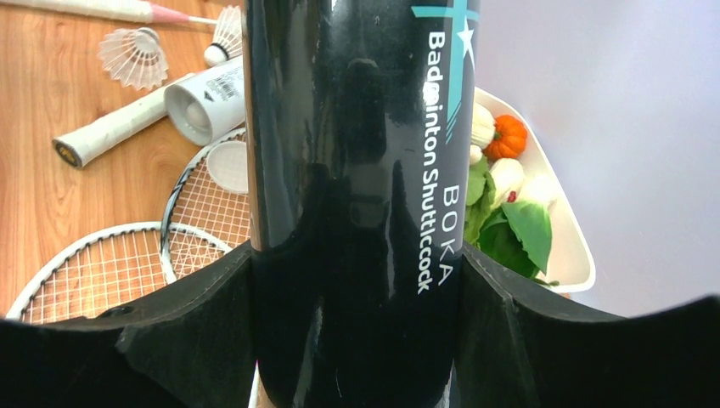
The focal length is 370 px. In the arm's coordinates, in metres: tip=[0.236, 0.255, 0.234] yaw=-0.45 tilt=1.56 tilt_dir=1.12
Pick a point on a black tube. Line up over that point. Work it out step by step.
Black tube: at (357, 153)
Going straight down, the gripper lands at: (341, 246)
Gap right in the image ≈ -0.028 m (measured parallel to the ground, though from here the point appears right of the landing spot)
Gap up in the image ≈ -0.019 m (measured parallel to the ground, though from here the point appears above the landing spot)
Image right, in the arm's axes = (cos(yaw), sin(yaw)) = (cos(-0.45), sin(-0.45)) = (0.900, -0.435)
Image up, in the arm's axes = (-sin(yaw), cos(yaw)) = (0.435, 0.900)
Move = gap right × image right + gap up × image up = -0.028 × (0.900, -0.435) + (-0.019) × (0.435, 0.900) = (-0.033, -0.005) m
Goal = tip + move = (0.236, 0.255) + (-0.033, -0.005) = (0.203, 0.250) m
Length of the move = √((-0.033)² + (-0.005)²) = 0.033 m
Already lined up (within 0.02 m)? 0.033 ≥ 0.02, so no
